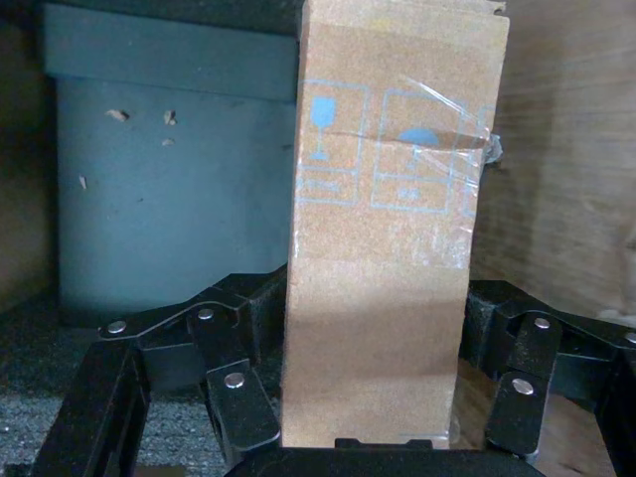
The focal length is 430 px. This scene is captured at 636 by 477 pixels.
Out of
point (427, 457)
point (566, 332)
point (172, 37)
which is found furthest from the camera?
point (172, 37)

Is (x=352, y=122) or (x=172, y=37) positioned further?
(x=172, y=37)

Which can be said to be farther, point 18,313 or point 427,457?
point 18,313

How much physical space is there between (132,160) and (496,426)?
0.28m

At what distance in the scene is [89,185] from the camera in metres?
0.29

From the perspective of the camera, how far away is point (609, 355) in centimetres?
9.8

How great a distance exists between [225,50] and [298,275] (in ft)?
0.66

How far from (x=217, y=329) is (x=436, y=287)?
6.2 cm

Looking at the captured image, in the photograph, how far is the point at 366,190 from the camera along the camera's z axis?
0.12 meters

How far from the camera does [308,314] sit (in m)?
0.12

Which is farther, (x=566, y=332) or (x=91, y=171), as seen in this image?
(x=91, y=171)

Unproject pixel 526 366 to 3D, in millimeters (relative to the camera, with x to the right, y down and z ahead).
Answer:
(45, 28, 91)

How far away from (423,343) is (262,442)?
0.07 meters

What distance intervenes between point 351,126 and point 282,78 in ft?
0.58

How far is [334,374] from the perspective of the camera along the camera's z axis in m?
0.13

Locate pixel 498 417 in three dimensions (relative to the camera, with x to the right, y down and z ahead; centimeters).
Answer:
(3.3, 3.3, 7.8)

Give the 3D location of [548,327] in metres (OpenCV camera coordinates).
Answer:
(0.057, 0.022, 0.104)

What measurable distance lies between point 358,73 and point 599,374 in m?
0.10

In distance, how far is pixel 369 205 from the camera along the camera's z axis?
120 mm

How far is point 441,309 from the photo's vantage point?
0.12m

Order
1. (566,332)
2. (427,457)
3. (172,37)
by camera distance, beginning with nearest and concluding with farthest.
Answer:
(427,457) < (566,332) < (172,37)

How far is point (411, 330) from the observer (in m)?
0.12

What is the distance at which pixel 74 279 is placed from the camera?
30.4 cm
